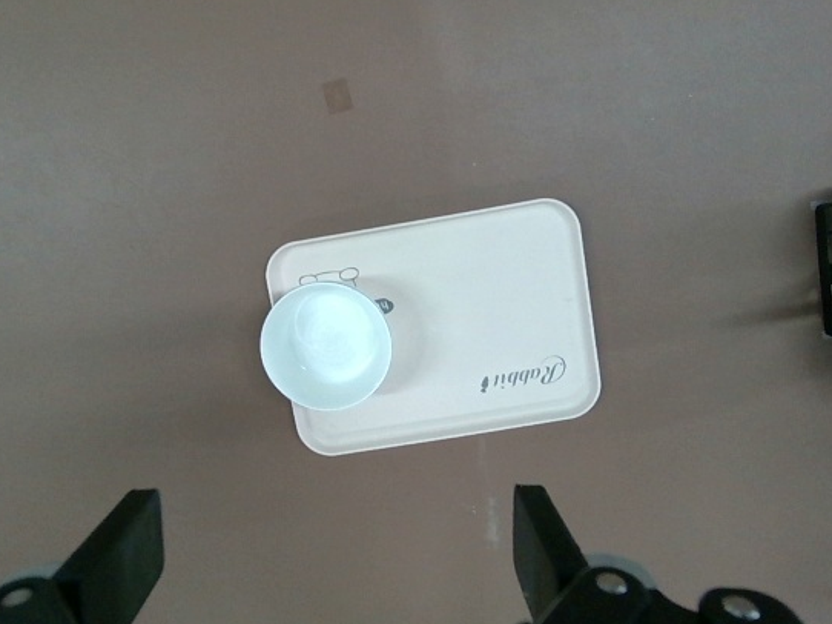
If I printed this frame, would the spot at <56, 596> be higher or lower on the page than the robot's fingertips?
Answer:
Lower.
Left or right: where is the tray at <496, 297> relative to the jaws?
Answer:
Right.
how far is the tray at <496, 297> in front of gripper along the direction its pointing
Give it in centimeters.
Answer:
About 41.9 centimeters.
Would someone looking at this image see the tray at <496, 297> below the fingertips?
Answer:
No.
